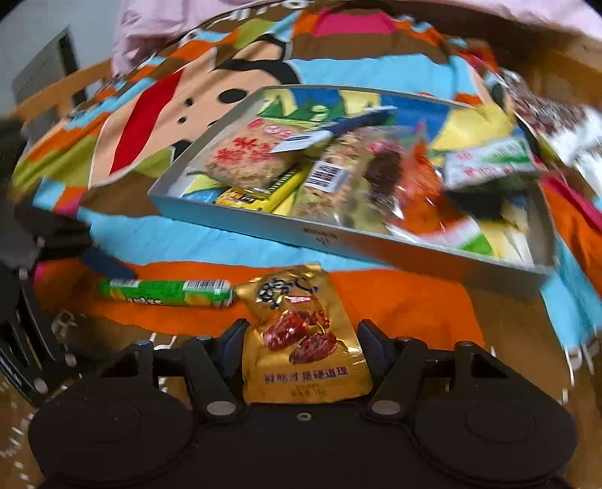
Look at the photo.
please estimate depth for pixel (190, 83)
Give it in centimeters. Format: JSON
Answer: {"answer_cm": 35.9}
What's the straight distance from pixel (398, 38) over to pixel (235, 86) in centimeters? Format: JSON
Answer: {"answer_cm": 28.2}
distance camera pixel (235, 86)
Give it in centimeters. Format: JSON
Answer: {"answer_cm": 37.4}
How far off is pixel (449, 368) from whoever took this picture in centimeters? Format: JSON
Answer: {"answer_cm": 7.6}
